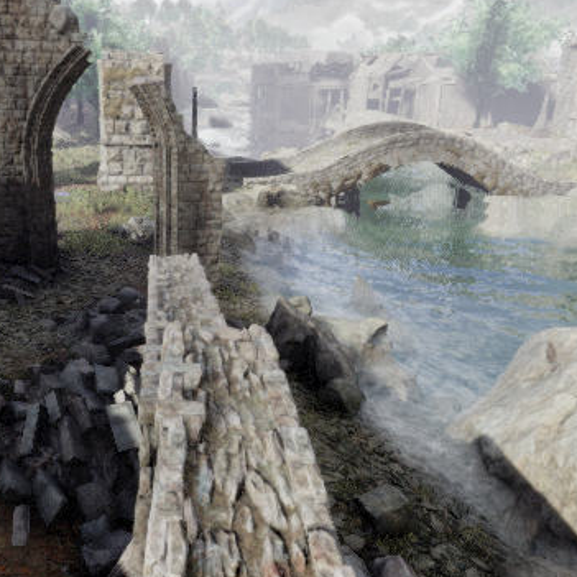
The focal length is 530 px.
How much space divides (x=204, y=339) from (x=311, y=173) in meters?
23.7

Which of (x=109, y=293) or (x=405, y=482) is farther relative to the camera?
(x=109, y=293)

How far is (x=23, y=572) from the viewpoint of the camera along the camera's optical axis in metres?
5.56

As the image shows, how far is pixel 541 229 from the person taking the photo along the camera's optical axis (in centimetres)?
2870

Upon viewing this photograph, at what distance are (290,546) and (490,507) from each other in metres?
7.60

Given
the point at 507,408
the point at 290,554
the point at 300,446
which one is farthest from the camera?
the point at 507,408

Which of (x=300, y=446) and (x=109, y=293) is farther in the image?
(x=109, y=293)

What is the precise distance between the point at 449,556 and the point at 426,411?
486 centimetres

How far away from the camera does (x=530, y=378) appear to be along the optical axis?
11.7 m

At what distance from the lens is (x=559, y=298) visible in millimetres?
21671

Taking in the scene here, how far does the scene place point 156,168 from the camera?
42.4ft

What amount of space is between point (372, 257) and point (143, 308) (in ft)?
47.6

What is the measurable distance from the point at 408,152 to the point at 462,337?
13.8 metres

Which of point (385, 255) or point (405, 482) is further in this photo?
point (385, 255)

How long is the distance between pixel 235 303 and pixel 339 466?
6.59 meters

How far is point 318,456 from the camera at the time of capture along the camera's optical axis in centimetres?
898

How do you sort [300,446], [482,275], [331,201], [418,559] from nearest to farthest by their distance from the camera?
[300,446] < [418,559] < [482,275] < [331,201]

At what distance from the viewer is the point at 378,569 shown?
20.5 feet

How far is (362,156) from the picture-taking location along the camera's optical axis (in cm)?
2742

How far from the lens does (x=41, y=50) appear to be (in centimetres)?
1075

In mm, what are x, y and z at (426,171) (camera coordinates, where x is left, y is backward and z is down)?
(-11428, -44326, -10019)

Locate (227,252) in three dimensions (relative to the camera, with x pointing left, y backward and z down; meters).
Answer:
(2.23, -18.77, -1.39)

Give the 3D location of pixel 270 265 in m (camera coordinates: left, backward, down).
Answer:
(0.71, -19.12, -0.94)
